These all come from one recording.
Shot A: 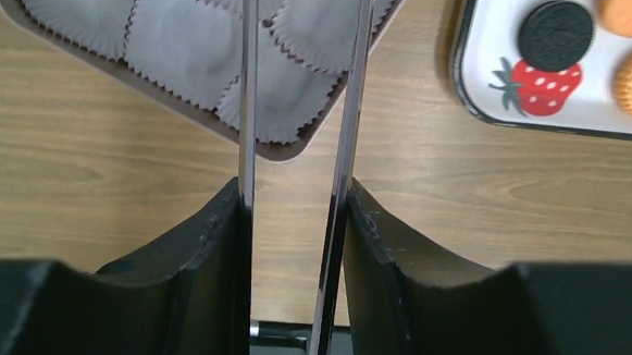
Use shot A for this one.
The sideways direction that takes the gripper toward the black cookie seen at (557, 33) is right.
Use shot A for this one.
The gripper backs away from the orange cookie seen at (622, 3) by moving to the left.
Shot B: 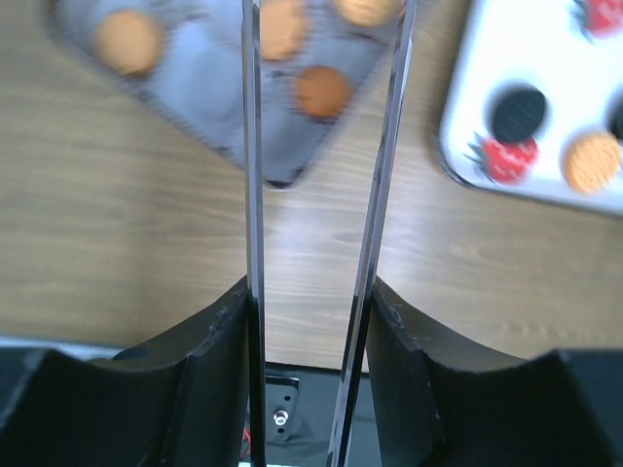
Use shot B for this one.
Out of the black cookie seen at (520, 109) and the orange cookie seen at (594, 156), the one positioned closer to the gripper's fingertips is the black cookie.
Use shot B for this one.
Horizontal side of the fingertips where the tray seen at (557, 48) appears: right
